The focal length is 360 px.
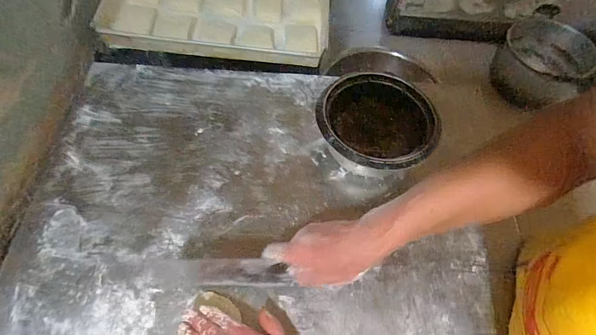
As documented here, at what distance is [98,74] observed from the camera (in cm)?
71.6

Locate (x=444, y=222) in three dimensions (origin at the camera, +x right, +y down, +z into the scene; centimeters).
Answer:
(15.5, 5.8, 38.2)

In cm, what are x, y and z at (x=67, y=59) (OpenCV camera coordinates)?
(-44.6, -20.9, 70.2)

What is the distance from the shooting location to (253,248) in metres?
0.545

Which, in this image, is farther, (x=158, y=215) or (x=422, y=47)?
(x=422, y=47)

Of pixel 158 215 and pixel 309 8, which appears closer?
pixel 158 215

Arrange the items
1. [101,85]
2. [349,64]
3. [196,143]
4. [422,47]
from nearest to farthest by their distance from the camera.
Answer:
[196,143] → [101,85] → [349,64] → [422,47]

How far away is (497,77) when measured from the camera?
68.57 inches

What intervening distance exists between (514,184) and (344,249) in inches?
7.25

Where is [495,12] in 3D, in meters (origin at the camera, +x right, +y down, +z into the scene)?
(0.983, -0.769, 1.809)

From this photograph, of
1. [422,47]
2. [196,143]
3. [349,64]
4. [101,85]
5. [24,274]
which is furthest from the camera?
[422,47]

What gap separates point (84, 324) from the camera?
48.3cm

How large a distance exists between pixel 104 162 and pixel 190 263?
0.792 feet

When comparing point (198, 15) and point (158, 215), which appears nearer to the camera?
point (158, 215)

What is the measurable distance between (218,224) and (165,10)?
481 millimetres

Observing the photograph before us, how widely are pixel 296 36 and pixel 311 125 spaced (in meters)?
0.191

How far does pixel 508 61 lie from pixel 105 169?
1.788 metres

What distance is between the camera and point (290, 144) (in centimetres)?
64.5

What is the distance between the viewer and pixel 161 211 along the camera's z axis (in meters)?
0.571

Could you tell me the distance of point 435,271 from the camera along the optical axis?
1.779 feet

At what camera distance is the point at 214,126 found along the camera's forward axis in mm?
660

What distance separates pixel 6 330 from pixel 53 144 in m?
0.294

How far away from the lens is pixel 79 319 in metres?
0.486
